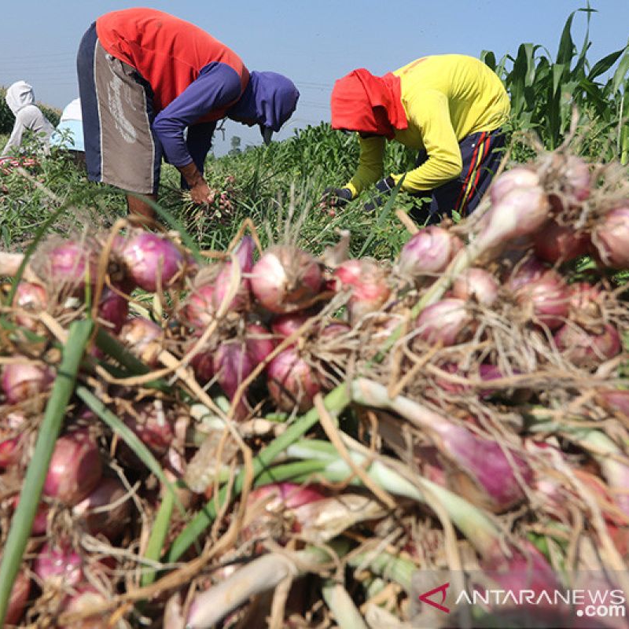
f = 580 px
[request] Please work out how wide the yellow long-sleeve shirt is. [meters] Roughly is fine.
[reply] Probably around 0.4 m.
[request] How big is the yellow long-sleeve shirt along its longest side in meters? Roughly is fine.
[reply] I'd say 0.8 m.
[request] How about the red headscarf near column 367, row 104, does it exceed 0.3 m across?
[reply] no
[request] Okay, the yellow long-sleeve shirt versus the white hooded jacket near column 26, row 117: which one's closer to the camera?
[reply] The yellow long-sleeve shirt is in front.
